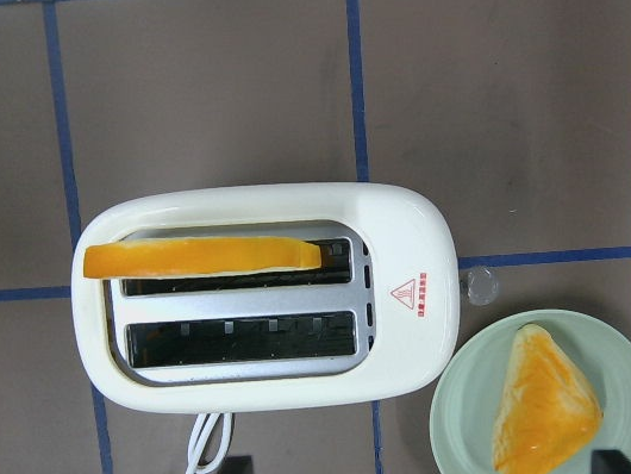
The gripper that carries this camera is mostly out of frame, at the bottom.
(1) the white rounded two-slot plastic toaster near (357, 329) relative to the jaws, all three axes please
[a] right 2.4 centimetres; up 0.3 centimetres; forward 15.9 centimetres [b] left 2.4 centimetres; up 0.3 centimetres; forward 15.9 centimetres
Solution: [b]
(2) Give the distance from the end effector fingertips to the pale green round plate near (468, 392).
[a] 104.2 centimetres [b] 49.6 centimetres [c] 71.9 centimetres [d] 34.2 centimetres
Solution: [d]
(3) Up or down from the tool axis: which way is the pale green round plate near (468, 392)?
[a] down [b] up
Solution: [a]
